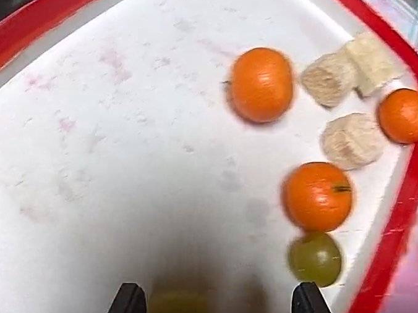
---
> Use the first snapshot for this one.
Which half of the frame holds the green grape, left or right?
right
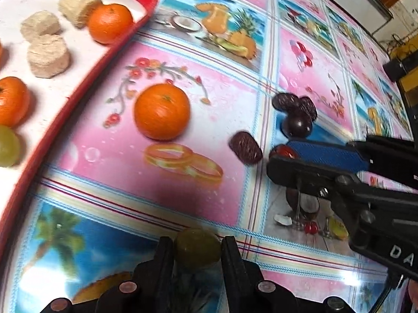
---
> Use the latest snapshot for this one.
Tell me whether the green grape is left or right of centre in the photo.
left
